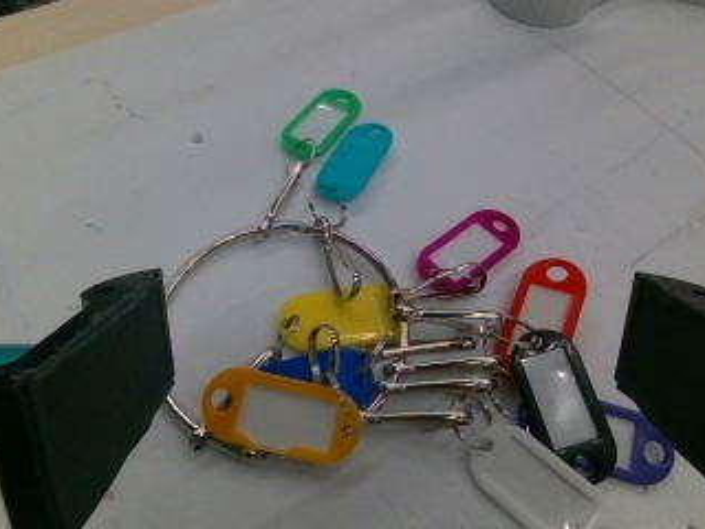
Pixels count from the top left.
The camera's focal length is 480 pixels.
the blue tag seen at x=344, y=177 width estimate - 1.9 cm
